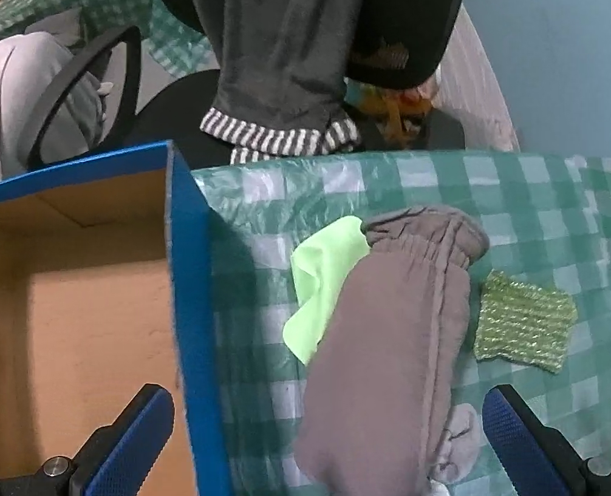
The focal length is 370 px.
Give an estimate of the distance between the spot at x=429, y=207 and the spot at x=529, y=377. (Unit: cm) Answer: About 19.2 cm, straight-line.
Checking: how far is the spot at x=529, y=377 from my camera right now, in cm? Answer: I'd say 27.9 cm.
Distance of the spot at x=63, y=181 relative to the spot at x=469, y=173, in cm? Answer: Approximately 34.5 cm.
Need depth of the spot at x=212, y=407 from the camera. (Unit: cm) Answer: That's 23.3 cm.
Which is the more distant of the spot at x=427, y=306 and the spot at x=292, y=150? Answer: The spot at x=292, y=150, it's more distant.
Using depth, how far is the spot at x=292, y=150 from the spot at x=212, y=407, in cm? Answer: 40.9 cm
Depth of the spot at x=63, y=181 from the viewer, in cm? Answer: It's about 21.8 cm away.
